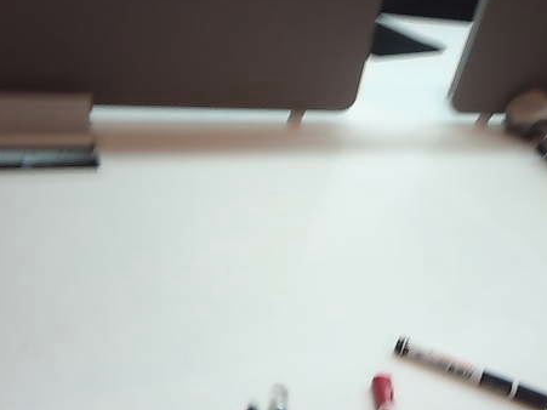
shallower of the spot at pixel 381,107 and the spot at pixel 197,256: The spot at pixel 197,256
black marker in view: Yes
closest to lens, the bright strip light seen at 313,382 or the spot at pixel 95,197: Not in view
